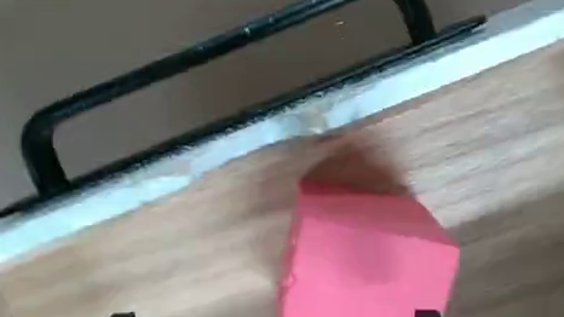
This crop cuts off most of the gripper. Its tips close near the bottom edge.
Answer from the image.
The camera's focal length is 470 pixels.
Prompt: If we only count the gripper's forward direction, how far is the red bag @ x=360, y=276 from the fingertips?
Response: 1.6 cm

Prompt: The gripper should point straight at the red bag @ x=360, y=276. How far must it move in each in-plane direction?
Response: right: 2.8 cm; up: 0.6 cm

